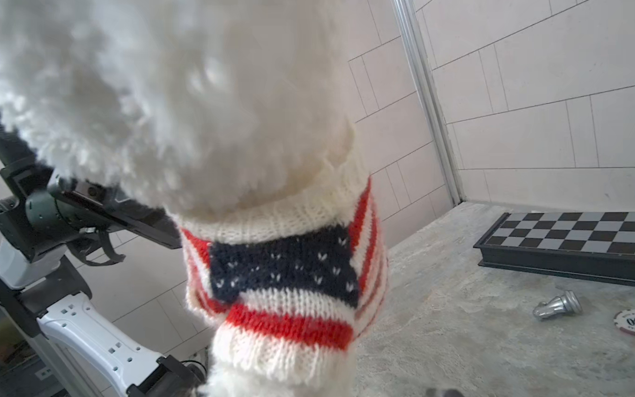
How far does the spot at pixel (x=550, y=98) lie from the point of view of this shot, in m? 0.604 meters
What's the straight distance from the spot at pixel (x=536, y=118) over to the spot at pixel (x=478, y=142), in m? 0.154 meters
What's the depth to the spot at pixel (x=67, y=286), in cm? 46.1 centimeters
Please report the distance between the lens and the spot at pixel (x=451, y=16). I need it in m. 0.722 meters
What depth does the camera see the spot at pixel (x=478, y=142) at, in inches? 31.1 inches
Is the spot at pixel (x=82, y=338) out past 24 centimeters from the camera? Yes
